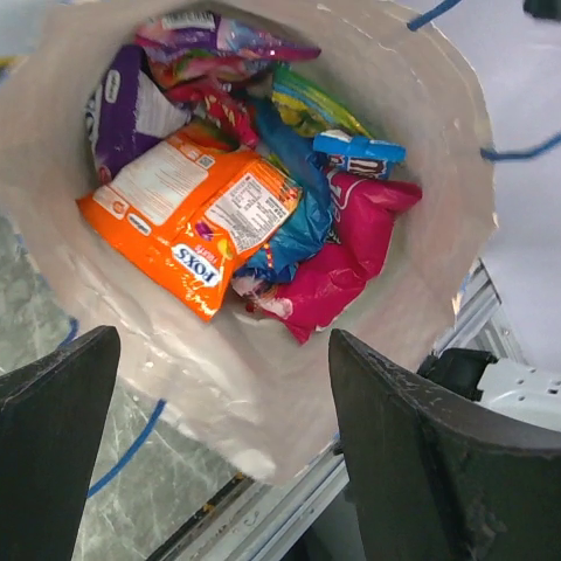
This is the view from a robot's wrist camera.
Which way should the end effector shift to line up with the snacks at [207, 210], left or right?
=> left
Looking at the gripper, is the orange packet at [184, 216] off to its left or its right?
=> left
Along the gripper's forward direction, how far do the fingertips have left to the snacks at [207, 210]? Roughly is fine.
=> approximately 19 centimeters
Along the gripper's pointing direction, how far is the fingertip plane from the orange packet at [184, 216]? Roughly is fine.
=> approximately 18 centimeters
